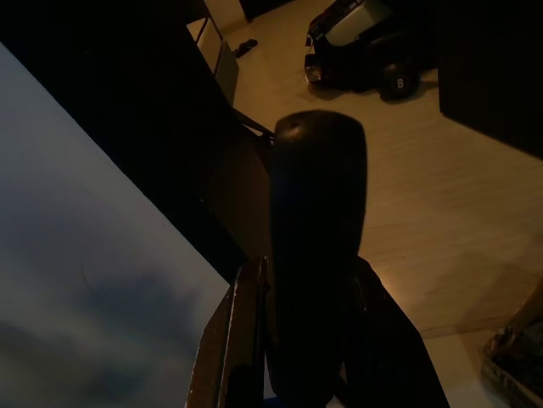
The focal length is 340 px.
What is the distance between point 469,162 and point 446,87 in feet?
0.722

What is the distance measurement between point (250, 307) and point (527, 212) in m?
0.930

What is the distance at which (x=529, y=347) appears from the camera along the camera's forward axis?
0.555 meters

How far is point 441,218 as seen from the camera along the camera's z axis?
83.2cm

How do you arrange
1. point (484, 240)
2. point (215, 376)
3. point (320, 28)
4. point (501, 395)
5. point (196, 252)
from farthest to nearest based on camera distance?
1. point (320, 28)
2. point (484, 240)
3. point (501, 395)
4. point (196, 252)
5. point (215, 376)

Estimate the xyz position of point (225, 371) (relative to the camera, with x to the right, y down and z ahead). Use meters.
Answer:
(-0.009, 0.033, 0.065)

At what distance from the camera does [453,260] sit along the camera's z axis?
2.563ft

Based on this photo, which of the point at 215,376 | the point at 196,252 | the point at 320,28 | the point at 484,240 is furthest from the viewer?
the point at 320,28

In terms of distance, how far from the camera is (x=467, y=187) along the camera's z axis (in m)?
0.851

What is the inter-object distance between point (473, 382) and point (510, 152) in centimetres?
57.4

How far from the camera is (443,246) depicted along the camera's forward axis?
0.799 m

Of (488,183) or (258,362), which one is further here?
(488,183)

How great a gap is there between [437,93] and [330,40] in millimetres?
413

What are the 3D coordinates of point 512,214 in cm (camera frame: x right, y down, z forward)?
(56.4, 3.7, 79.4)

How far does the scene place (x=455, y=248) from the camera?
79.2cm

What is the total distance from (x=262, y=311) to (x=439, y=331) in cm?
74.0

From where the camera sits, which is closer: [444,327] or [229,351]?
[229,351]

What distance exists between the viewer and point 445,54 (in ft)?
2.869

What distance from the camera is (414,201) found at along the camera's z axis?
87.7 centimetres

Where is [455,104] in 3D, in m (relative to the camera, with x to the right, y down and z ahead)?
(0.513, -0.262, 0.946)

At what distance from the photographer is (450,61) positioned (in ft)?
2.864

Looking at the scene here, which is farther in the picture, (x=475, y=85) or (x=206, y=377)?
(x=475, y=85)

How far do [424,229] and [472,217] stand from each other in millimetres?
114
